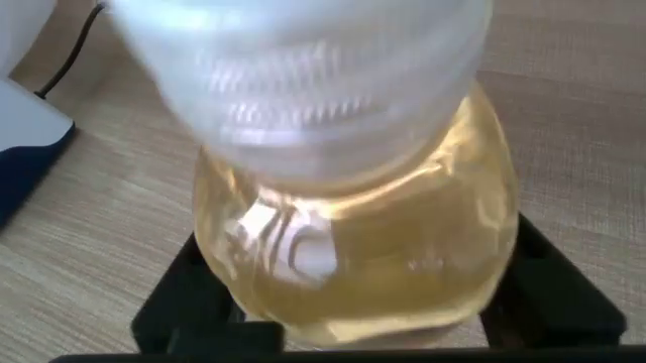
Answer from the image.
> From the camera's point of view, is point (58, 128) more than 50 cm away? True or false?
false
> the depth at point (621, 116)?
22.3 cm
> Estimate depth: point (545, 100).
23.7 cm
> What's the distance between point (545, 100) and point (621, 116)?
4.6 cm
